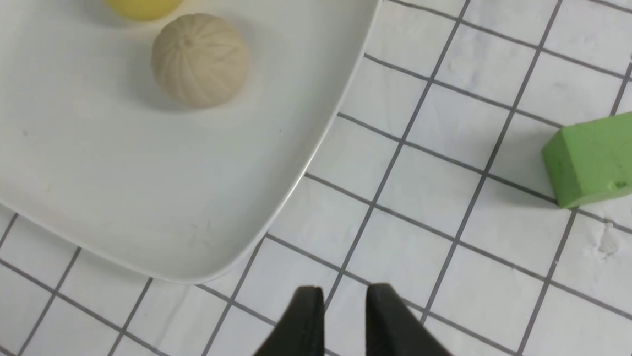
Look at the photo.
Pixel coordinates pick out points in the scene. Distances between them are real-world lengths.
est. distance pixel x=582, y=138 to pixel x=50, y=205: 28.2 cm
depth reading for pixel x=191, y=140: 28.8 cm
3D dist pixel x=474, y=225 to pixel x=450, y=280: 3.2 cm
viewer distance to pixel x=474, y=225: 26.1 cm
pixel x=582, y=138 distance from viewpoint: 23.0 cm
